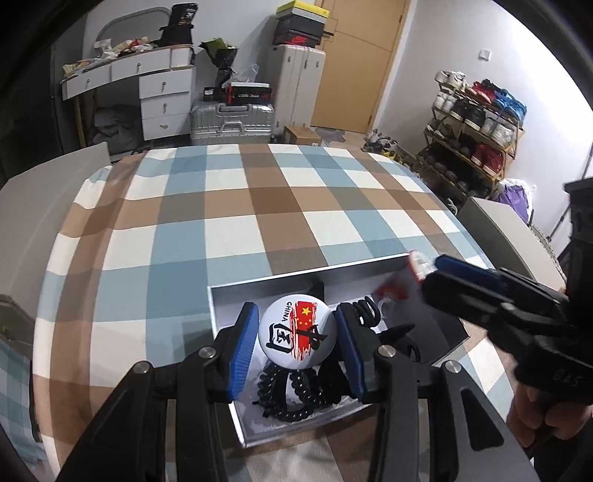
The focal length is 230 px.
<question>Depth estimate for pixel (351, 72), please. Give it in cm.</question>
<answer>Maybe 155.4 cm.</answer>
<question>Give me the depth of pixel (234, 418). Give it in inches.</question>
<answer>Pixel (234, 418) sits about 3.4 in away.</answer>
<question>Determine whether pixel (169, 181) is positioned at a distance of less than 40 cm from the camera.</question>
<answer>yes</answer>
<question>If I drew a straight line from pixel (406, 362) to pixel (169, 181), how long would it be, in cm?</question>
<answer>My estimate is 36.3 cm.</answer>
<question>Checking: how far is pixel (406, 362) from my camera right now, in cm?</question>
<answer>Depth: 6.8 cm.</answer>
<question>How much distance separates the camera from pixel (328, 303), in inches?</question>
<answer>Close to 8.0 in.</answer>
